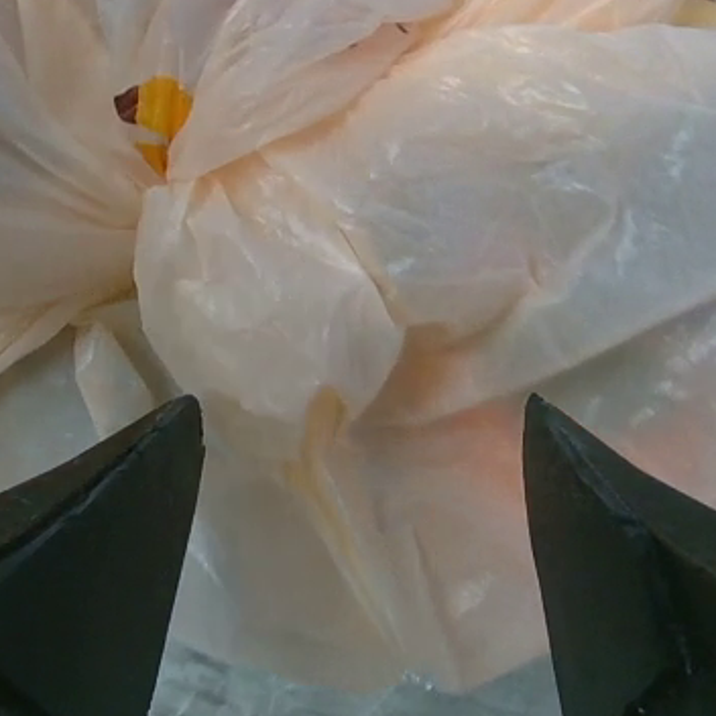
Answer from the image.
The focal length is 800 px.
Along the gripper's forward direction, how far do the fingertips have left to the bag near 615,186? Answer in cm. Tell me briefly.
2.9 centimetres from the fingertips.
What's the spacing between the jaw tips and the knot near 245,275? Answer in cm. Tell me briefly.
3.5 centimetres away.
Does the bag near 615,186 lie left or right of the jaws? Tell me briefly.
Right for the bag near 615,186.
